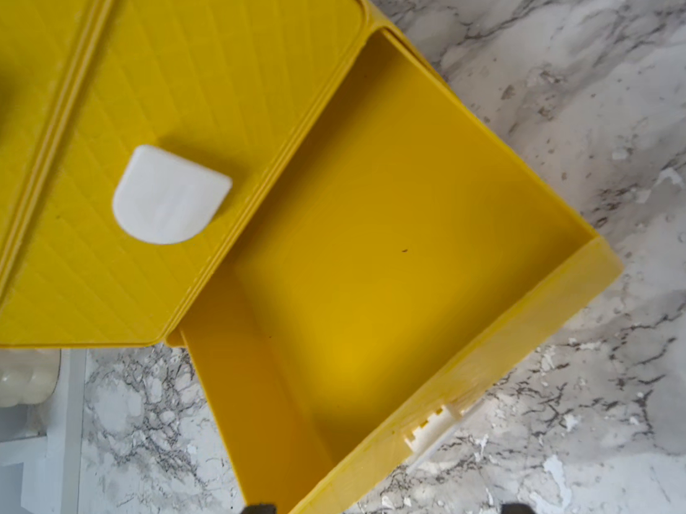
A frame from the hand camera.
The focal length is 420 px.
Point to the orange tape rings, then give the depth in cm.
not in the image
Estimate how far the spot at pixel (619, 230) lies from the spot at pixel (671, 415) in the physical scene.
approximately 6.7 centimetres
closest to cam between the open drawer @ (388, 262) and the spot at pixel (546, 326)?
the spot at pixel (546, 326)
I need to know which of the spot at pixel (274, 376) and the spot at pixel (155, 188) is farther from the camera.
the spot at pixel (274, 376)
